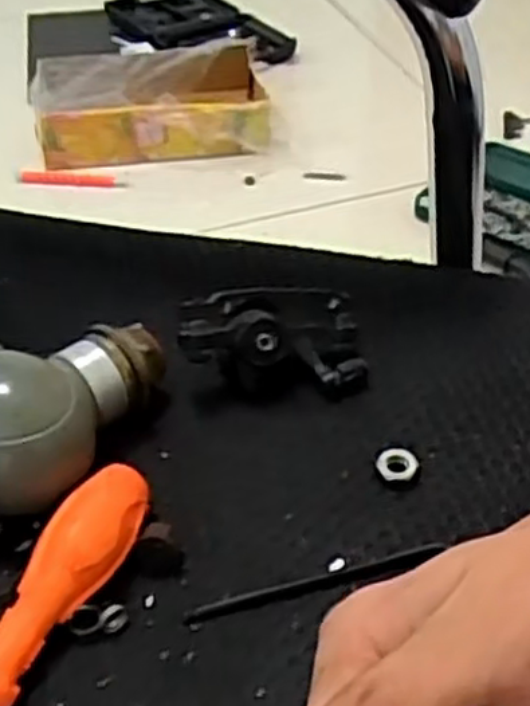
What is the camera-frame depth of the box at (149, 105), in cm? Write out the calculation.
Edge pixels: (34, 117), (268, 96)
Physical size across the view ≈ 37.1 cm
Apparent size = √((268 − 34)² + (117 − 96)²) = 235 px
Focal length ≈ 930 px
Depth = focal length × physical size / apparent size = 930 × 37.1 / 235 = 146.8 cm
